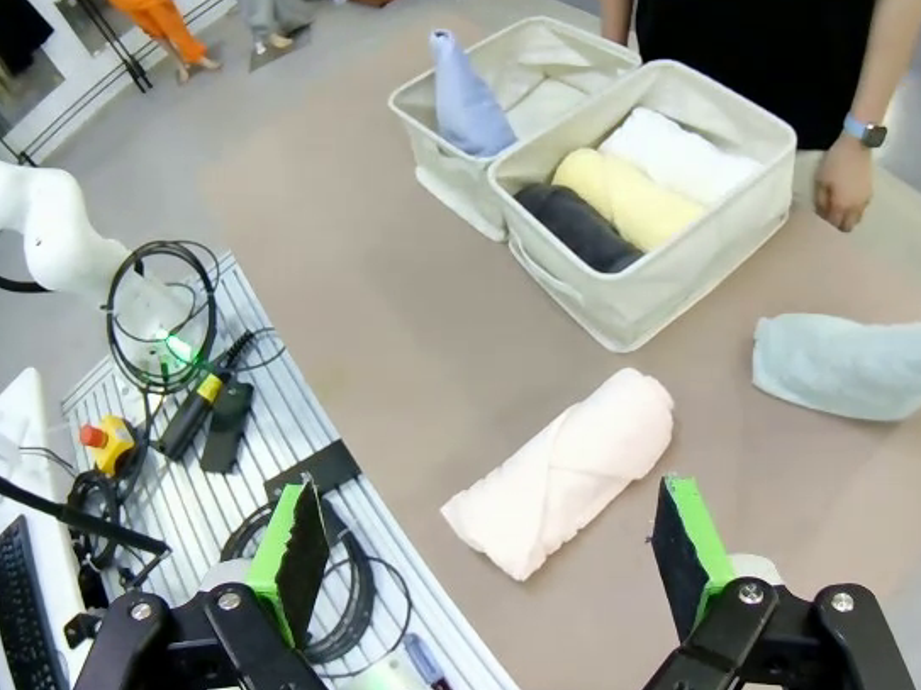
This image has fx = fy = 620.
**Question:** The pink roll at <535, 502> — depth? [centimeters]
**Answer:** 50.8 centimeters

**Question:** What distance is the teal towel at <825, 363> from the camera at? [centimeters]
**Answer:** 50.2 centimeters

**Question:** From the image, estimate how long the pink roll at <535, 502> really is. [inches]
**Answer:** 8.7 inches

